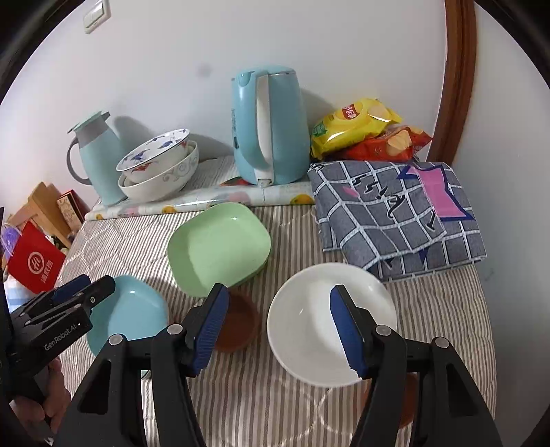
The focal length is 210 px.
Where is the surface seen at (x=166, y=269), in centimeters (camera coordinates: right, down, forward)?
(-17.7, 5.4, 29.5)

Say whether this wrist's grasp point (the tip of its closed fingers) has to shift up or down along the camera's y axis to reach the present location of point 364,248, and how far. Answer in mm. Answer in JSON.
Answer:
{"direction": "up", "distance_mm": 22}

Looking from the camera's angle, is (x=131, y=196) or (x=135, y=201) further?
(x=135, y=201)

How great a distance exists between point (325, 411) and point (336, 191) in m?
0.264

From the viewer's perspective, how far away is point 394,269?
0.246 metres

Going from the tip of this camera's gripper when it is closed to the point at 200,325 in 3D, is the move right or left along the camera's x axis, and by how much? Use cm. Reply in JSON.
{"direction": "left", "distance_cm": 3.3}

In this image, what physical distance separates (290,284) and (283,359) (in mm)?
74

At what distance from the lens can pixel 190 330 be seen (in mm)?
73

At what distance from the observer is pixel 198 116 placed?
40.6cm

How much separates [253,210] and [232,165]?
16.2 centimetres

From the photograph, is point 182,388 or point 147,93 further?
point 147,93

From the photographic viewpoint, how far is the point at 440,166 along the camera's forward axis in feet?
0.936

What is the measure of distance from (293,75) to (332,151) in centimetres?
15.9

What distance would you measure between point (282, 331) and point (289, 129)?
28.3cm

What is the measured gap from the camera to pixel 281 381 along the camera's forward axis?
19.0cm

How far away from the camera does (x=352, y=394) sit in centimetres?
17.0

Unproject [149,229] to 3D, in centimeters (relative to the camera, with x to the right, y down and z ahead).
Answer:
(-25.1, -1.0, 35.4)

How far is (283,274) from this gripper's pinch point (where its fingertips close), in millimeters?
145

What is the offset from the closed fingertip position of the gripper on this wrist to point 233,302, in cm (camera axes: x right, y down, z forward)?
(-5.4, 4.1, 10.2)

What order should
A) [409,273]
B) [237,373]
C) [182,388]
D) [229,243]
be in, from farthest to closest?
1. [229,243]
2. [409,273]
3. [237,373]
4. [182,388]

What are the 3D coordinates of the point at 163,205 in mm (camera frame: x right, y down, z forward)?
(-221, -55, 357)

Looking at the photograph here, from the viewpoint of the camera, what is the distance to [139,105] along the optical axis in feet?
1.179

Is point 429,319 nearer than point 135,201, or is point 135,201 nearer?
point 429,319

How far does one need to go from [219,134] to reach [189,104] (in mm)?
108

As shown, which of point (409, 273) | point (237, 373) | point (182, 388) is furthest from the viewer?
point (409, 273)

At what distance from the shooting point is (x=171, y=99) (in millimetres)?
365

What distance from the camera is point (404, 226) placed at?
0.839ft
